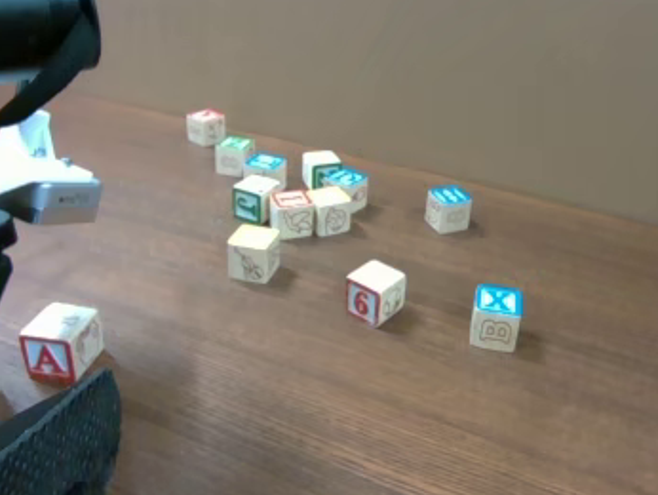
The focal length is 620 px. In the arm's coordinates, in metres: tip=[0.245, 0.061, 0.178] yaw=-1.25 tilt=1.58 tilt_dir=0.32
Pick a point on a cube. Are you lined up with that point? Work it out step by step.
Cube: pixel (375, 280)
Going straight down, the gripper lands: below the picture
Gap right in the picture: about -0.012 m
Gap up in the picture: about 0.278 m
Picture right, in the arm's axes = (cos(yaw), sin(yaw)) = (cos(-1.25), sin(-1.25)) = (0.315, -0.949)
Picture up, in the arm's axes = (-sin(yaw), cos(yaw)) = (0.949, 0.315)
Move = gap right * picture right + gap up * picture up = -0.012 * (0.315, -0.949) + 0.278 * (0.949, 0.315) = (0.260, 0.099) m
Target = tip + move = (0.245, 0.061) + (0.260, 0.099) = (0.505, 0.160) m
Length of the move = sqrt(0.260^2 + 0.099^2) = 0.278 m
Lined up (within 0.02 m)? 0.278 >= 0.02, so no
